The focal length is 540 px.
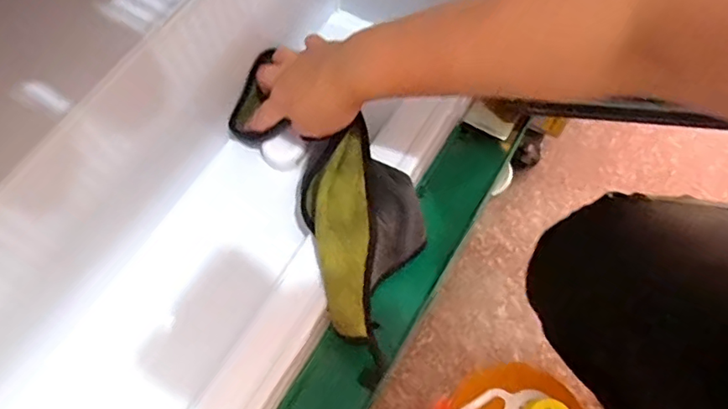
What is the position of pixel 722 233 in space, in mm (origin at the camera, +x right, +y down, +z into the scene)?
(231, 19, 350)

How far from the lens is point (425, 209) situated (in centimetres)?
56.1

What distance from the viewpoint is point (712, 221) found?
35.5 cm

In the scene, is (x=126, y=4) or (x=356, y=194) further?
(x=356, y=194)

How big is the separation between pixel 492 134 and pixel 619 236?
0.730 ft

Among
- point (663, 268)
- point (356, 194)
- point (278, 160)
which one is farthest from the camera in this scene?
point (278, 160)

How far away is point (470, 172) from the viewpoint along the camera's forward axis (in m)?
0.589

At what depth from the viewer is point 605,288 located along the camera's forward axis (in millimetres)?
376

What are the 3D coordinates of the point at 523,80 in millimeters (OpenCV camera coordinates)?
(97, -75, 328)

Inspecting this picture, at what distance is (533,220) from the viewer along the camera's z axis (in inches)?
30.17

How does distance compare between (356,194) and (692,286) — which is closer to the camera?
(692,286)

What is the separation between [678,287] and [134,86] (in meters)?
0.389

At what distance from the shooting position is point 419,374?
678 millimetres

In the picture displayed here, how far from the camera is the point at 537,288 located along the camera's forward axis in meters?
0.401

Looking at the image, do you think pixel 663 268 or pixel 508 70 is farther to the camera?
pixel 663 268

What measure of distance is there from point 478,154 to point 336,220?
0.210 metres

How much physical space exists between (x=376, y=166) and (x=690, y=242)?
0.245 meters

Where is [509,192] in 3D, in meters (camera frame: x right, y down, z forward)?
(0.210, -0.018, 0.781)

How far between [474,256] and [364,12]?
1.166ft

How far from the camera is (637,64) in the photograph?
28.1 centimetres

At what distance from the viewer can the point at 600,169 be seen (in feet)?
2.673

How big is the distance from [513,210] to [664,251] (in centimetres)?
41.1

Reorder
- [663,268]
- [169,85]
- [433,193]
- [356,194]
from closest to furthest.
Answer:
[663,268], [169,85], [356,194], [433,193]
